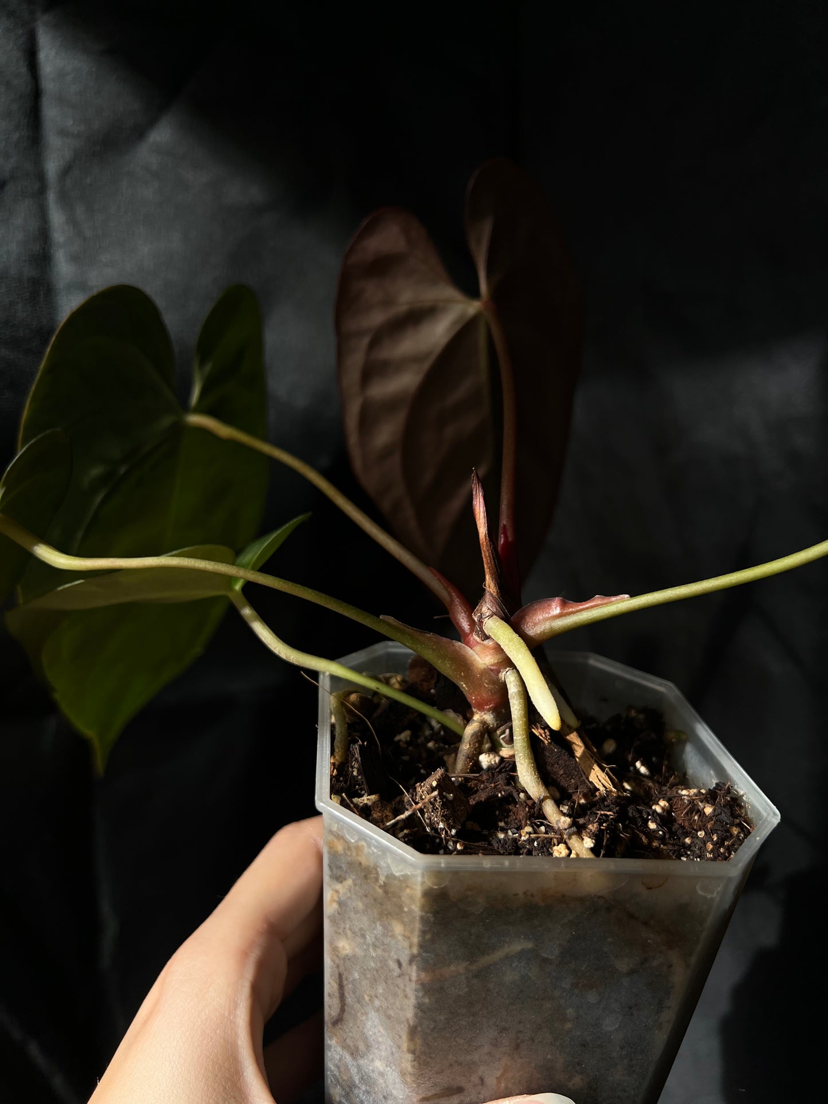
Query: Could you estimate how far the spot at pixel <745, 119> is from the camera, in centimetres?
Result: 24.6 centimetres
Query: Length of the straight line joining the pot rim at <551, 863> and the heart-shaped leaf at <144, 486>, in centimetres?
Result: 13.5 centimetres
Query: Could you work out the distance between the pale green petiole at <330, 494> and the dark bronze leaf at <456, 369>, in centimetres?
Result: 4.9 centimetres
Query: Distance from the spot at pixel <745, 119> to the spot at pixel <666, 89>, in centimetres?
Result: 2.7 centimetres
